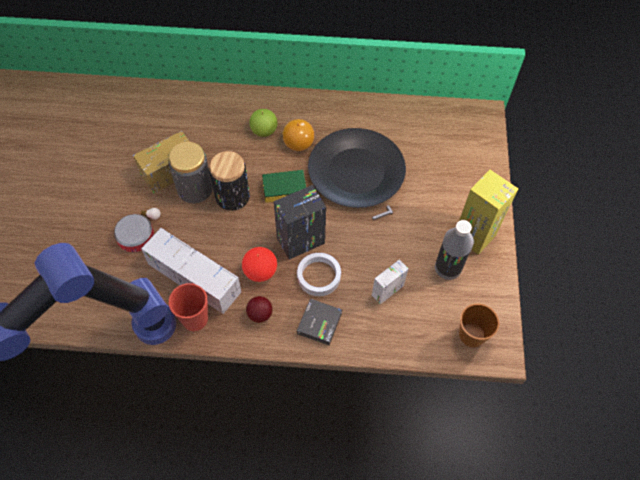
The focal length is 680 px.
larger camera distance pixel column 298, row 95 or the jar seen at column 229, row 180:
Pixel column 298, row 95.
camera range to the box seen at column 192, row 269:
4.7ft.
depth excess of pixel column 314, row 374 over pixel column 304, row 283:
2.3ft.
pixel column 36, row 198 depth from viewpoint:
5.3ft.
